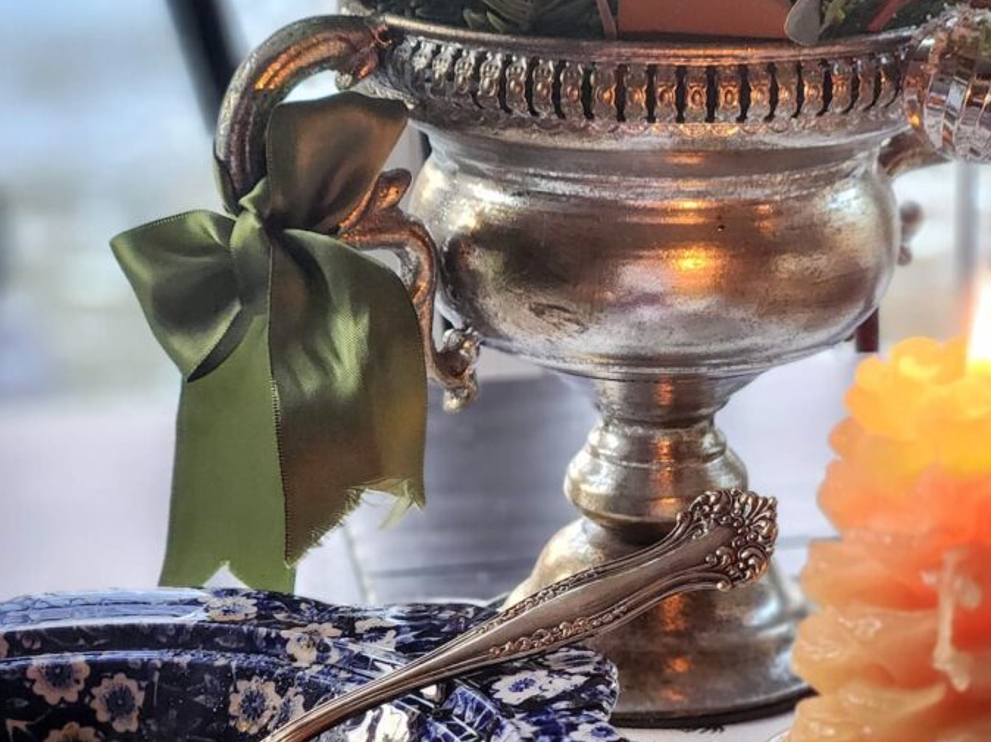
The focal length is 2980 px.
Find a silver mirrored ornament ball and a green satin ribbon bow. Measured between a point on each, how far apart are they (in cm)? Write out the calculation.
Silver mirrored ornament ball: pixel (981, 80), depth ≈ 90.9 cm
Green satin ribbon bow: pixel (283, 351), depth ≈ 92.2 cm
Difference across the image ≈ 23.0 cm
Depth difference = 92.2 - 90.9 = 1.3 cm
Total distance = √(difference across the image² + depth difference²) = √(23.0² + 1.3²) = 23.0 cm
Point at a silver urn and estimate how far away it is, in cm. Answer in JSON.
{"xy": [634, 271], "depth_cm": 92.3}
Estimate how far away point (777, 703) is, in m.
0.967
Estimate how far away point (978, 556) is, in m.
0.700
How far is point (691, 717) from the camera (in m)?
0.958
